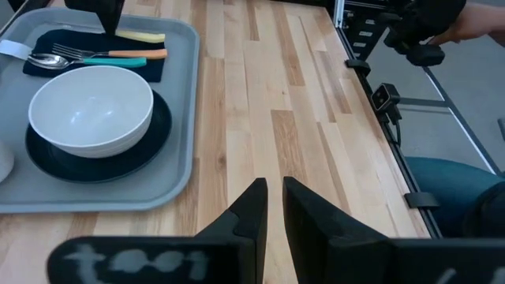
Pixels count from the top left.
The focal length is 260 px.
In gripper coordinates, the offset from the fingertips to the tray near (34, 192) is 0.308 m left, 0.122 m down and 0.201 m forward.
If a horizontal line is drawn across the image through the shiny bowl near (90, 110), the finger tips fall below it.
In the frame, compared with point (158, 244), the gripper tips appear higher.
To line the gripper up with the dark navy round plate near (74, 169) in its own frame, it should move 0.257 m left and 0.094 m down.
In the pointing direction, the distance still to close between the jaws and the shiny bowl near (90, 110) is 0.288 m.
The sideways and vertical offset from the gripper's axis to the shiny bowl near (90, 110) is 0.264 m left and 0.029 m down.
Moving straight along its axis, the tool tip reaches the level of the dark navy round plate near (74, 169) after 0.217 m.
